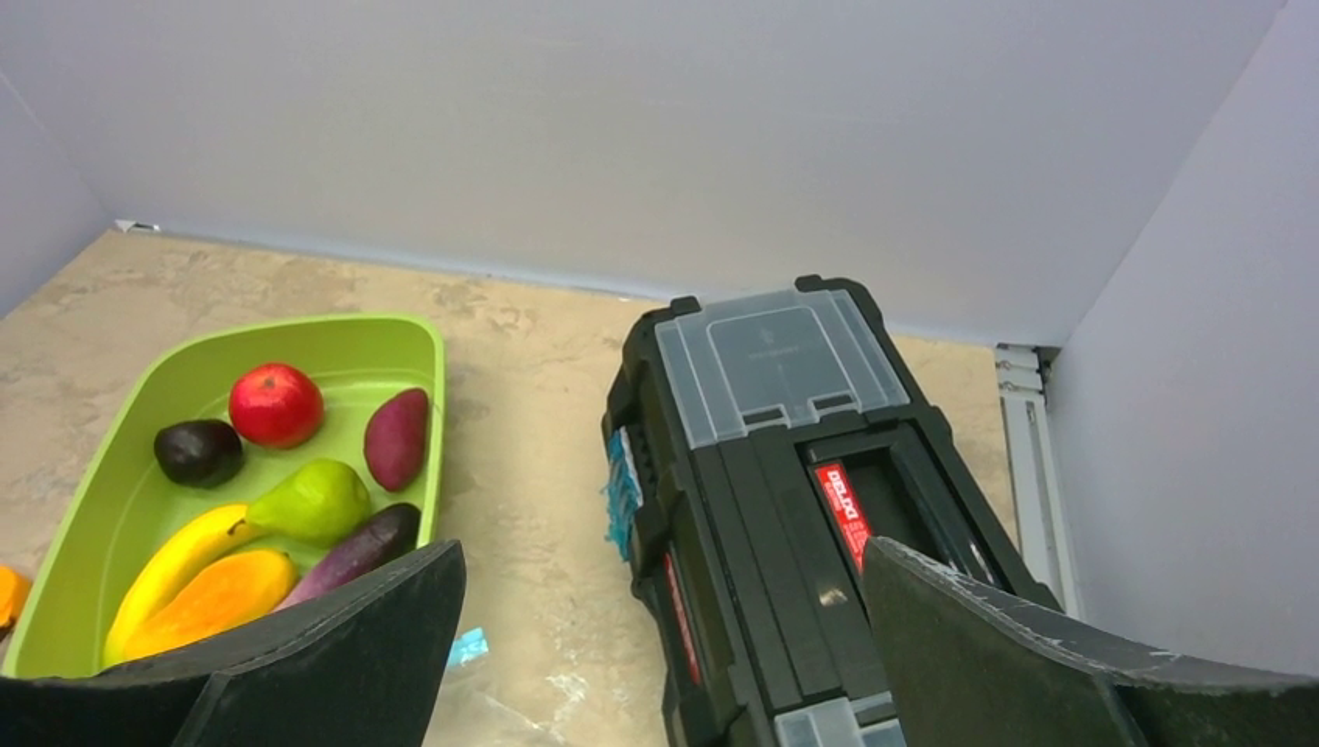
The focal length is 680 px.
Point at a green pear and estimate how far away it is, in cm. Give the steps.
Position in the image: (313, 506)
Endpoints: (288, 478), (335, 542)
Apparent size = √((335 - 288)² + (542 - 478)²) = 79 px
Physical size ≈ 6.4 cm
Depth = focal length × physical size / apparent size = 680 × 6.4 / 79 = 55.1 cm
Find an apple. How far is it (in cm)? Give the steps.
Position in the image: (277, 405)
Endpoints: (276, 363), (276, 447)
Apparent size = 447 - 363 = 84 px
Physical size ≈ 7.7 cm
Depth = focal length × physical size / apparent size = 680 × 7.7 / 84 = 62.3 cm
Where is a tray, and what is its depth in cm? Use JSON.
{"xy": [369, 357], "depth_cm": 67.4}
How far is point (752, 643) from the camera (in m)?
0.325
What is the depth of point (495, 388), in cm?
69.7
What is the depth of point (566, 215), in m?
0.725
